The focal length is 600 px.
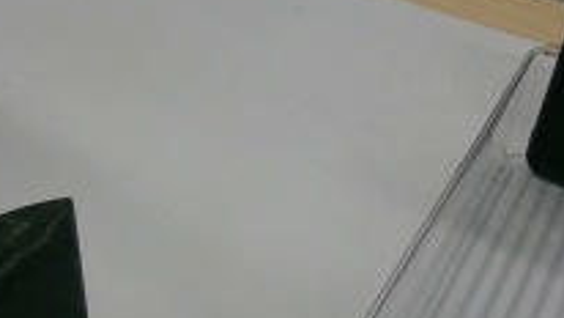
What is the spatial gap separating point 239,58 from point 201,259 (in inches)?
6.52

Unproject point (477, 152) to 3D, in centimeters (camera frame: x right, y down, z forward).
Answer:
(8.5, -0.3, 25.2)

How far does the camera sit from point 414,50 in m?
0.410

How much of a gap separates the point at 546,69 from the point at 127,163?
236mm

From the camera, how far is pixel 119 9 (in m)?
0.470

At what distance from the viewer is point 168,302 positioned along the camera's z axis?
0.941ft

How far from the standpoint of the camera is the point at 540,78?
295mm

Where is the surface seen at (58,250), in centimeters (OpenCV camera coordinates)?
(-2.8, 1.2, 7.7)

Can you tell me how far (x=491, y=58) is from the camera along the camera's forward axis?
1.303 feet

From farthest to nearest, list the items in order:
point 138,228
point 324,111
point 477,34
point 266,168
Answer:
point 477,34, point 324,111, point 266,168, point 138,228

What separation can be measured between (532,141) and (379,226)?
0.094 m

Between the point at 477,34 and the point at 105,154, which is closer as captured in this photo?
the point at 105,154

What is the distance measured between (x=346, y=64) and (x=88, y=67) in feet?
0.583

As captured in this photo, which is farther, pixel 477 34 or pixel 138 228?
pixel 477 34

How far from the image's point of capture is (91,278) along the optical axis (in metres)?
0.300

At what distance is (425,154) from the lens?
0.342 metres

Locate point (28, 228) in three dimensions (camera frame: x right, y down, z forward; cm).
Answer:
(-3.2, 0.9, 7.7)

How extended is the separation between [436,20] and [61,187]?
0.917ft

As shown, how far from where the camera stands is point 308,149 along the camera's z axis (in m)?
0.352

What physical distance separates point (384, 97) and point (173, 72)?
14.4 centimetres

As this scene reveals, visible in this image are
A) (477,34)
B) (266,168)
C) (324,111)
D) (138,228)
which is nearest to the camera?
(138,228)

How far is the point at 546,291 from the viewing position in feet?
0.897

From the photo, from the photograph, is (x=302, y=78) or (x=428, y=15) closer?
(x=302, y=78)
